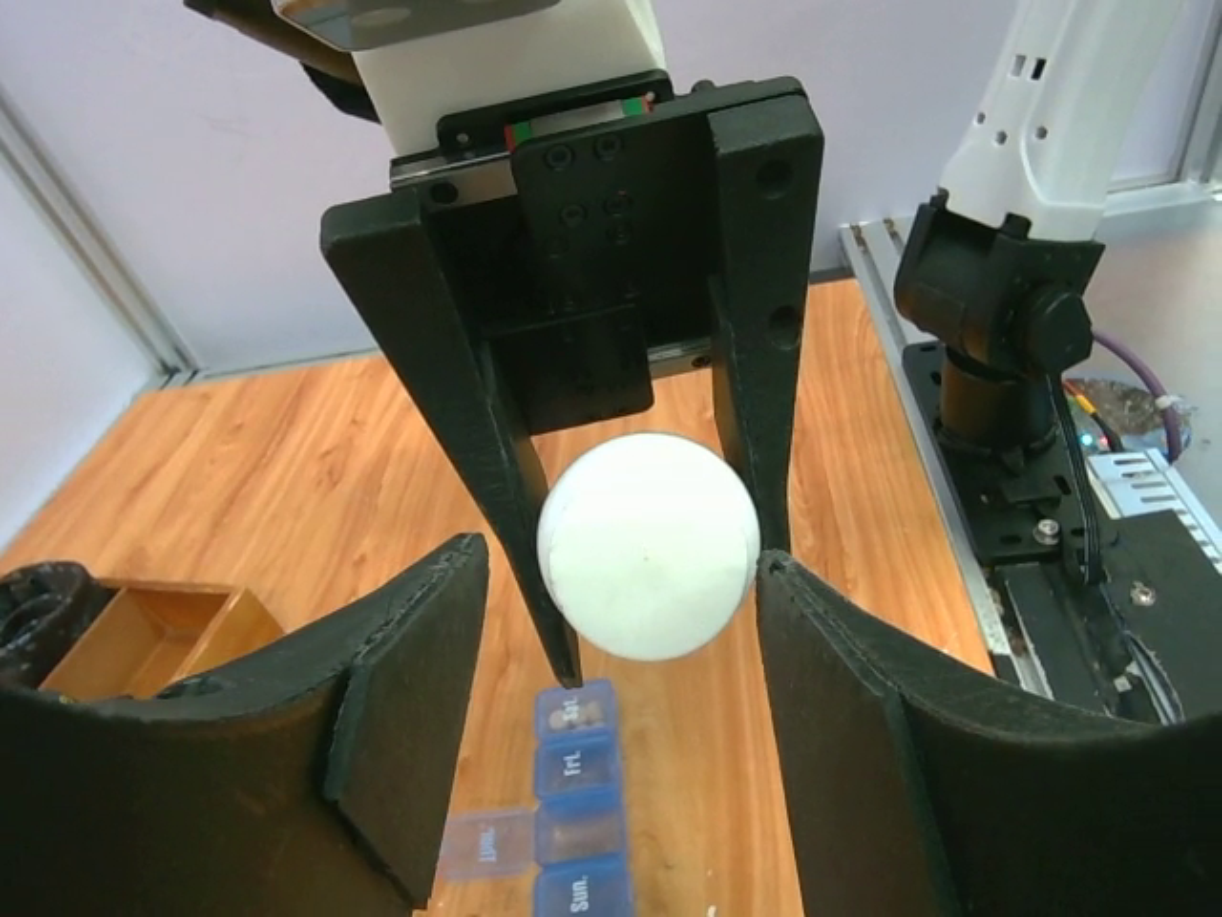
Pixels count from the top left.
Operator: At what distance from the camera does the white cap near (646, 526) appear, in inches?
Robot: Around 5.6 in
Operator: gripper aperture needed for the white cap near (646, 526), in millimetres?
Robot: Around 45 mm
